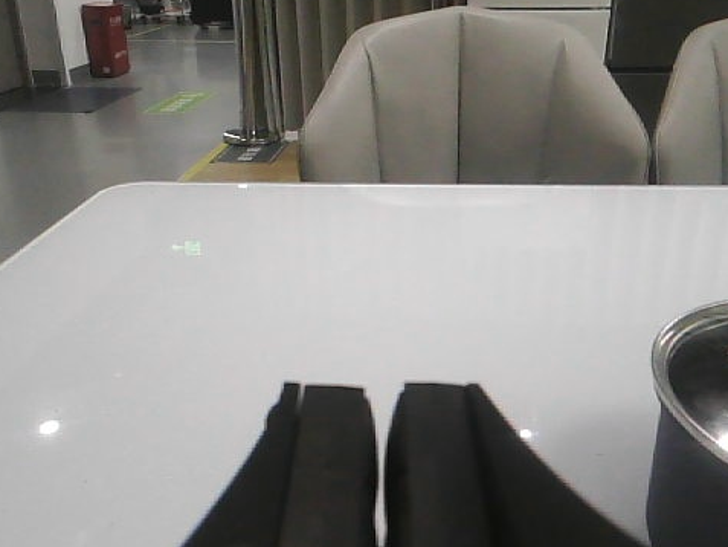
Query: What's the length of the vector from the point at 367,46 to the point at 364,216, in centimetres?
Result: 41.5 centimetres or so.
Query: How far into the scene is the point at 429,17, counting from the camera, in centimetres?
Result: About 111.1 centimetres from the camera.
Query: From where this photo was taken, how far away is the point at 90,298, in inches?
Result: The point at 90,298 sits about 23.3 inches away.
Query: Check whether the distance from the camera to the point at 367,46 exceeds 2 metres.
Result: No.
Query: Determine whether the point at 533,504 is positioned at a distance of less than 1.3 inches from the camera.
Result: No.
